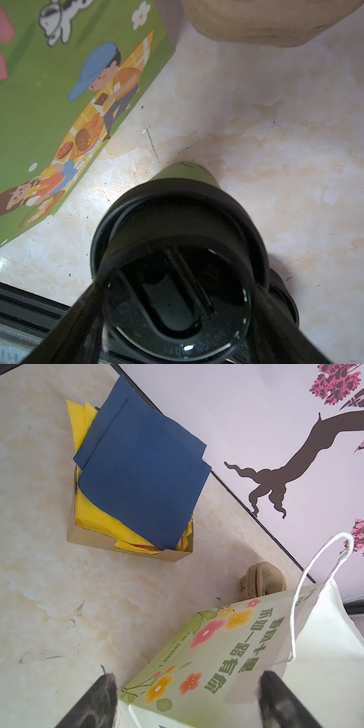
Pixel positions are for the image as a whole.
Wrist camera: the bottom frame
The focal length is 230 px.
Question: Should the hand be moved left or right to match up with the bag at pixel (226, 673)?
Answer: right

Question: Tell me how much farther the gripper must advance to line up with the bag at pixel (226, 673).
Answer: about 92 mm

